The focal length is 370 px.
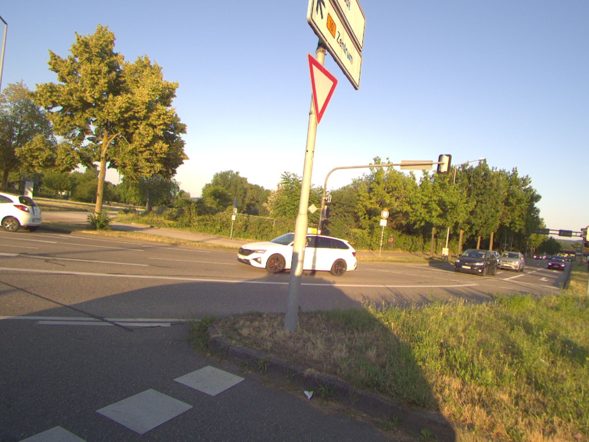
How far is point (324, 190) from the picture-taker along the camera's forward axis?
3305cm

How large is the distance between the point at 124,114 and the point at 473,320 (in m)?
17.8

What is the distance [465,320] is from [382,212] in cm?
2803

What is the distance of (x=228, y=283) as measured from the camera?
363 inches

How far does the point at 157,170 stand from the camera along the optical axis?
20424 mm

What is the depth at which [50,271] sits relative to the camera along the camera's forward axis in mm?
8086

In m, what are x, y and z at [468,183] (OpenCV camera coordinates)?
(19.16, -4.00, 39.87)

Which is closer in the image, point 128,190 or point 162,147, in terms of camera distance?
point 162,147

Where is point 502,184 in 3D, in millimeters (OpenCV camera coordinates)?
(27961, -4681, 48457)

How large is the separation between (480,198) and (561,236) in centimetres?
4757

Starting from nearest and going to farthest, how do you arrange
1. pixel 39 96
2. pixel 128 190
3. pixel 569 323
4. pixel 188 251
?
pixel 569 323 → pixel 188 251 → pixel 39 96 → pixel 128 190

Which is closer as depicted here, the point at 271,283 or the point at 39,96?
the point at 271,283

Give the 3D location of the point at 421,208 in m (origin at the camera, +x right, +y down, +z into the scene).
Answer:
(12.27, -1.19, 35.19)

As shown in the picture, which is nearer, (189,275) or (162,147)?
(189,275)

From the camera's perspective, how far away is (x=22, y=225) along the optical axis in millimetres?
15432

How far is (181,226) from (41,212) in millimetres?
16951

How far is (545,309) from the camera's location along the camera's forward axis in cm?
889

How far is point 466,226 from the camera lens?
39776 mm

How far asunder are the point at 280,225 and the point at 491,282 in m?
16.8

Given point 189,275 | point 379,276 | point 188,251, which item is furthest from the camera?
point 188,251

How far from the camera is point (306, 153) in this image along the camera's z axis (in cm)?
484

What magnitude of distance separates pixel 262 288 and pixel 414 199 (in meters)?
26.0

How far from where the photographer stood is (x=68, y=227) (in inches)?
779
